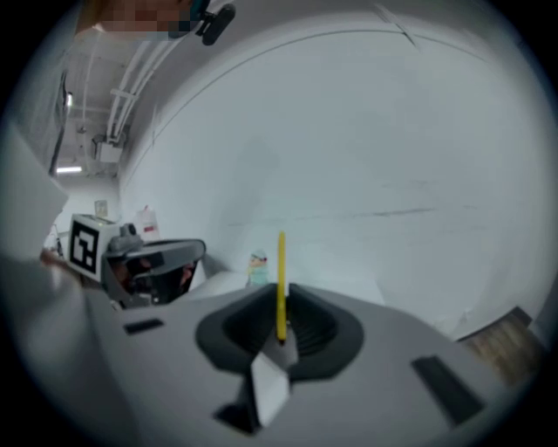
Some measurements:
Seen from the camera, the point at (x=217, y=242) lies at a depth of 0.797 meters.
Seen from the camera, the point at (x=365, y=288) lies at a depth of 0.468 meters.
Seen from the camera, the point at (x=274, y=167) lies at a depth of 0.584 meters.
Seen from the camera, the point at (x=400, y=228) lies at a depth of 0.419 meters.
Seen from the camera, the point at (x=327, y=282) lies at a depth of 0.568 meters.
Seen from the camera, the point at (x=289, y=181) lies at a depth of 0.569 meters.
